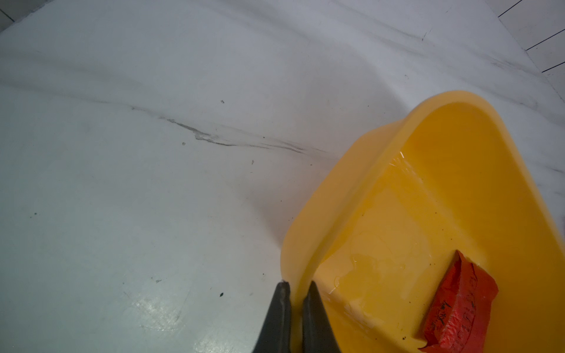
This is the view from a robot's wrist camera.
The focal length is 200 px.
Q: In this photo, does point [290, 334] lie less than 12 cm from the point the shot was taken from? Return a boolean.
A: true
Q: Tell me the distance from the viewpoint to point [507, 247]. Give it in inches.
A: 7.3 in
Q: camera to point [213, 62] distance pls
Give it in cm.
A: 16.5 cm
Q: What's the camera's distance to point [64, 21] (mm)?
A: 137 mm
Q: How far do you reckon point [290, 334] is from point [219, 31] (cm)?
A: 20.3 cm
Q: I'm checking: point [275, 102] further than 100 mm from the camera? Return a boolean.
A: true
